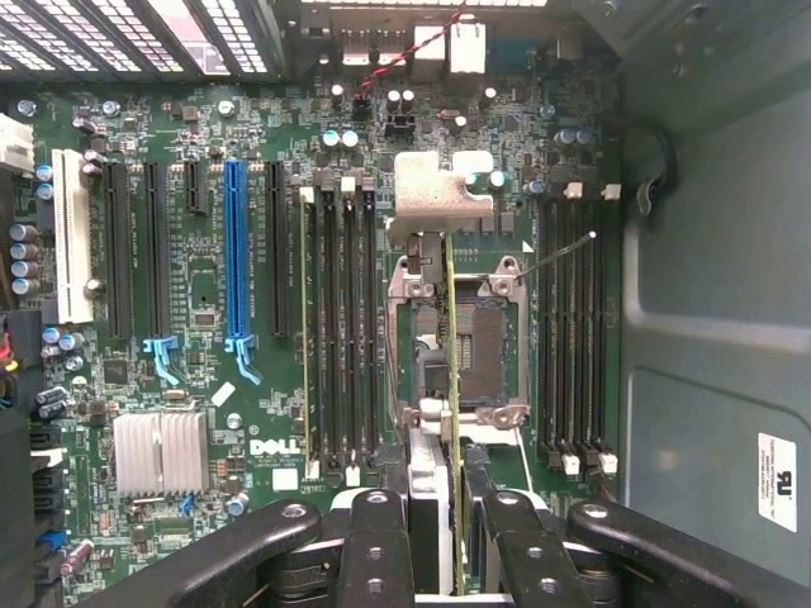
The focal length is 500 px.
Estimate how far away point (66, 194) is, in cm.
24.3
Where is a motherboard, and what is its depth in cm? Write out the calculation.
Pixel: (241, 328)
Endpoints: (42, 346), (617, 311)
Apparent span = √((617 - 42)² + (346 - 311)²) = 576 px
True span ≈ 30.7 cm
Depth = focal length × true span / apparent span = 500 × 30.7 / 576 = 26.6 cm
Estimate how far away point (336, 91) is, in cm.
25.1
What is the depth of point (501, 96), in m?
0.268
